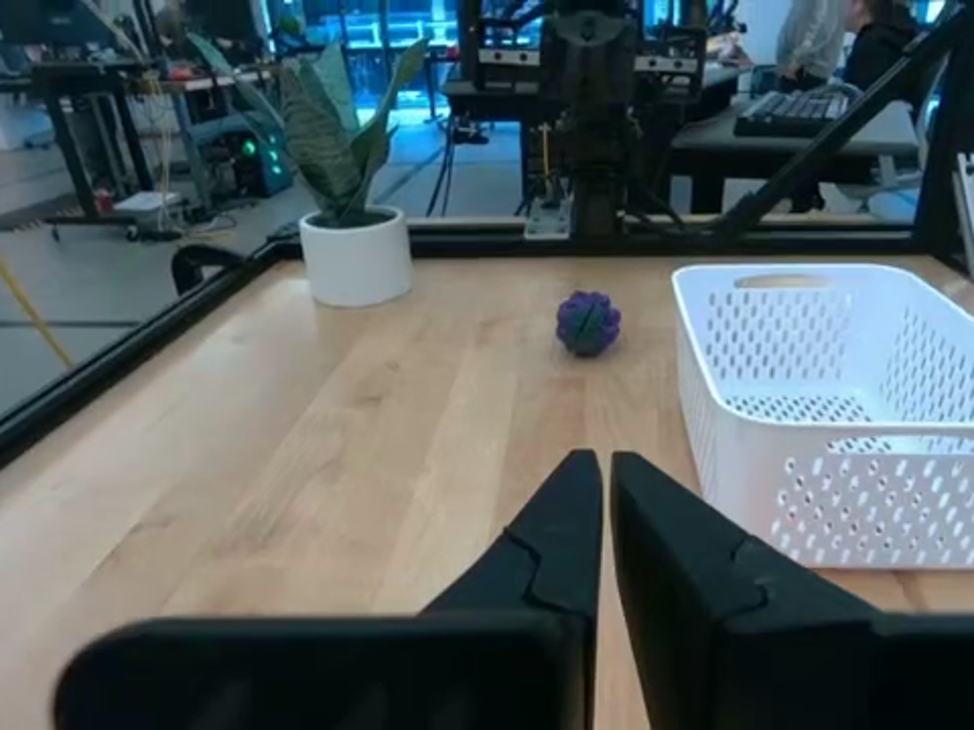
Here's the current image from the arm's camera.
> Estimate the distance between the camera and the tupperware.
42.8 cm.
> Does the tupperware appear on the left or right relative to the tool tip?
Right.
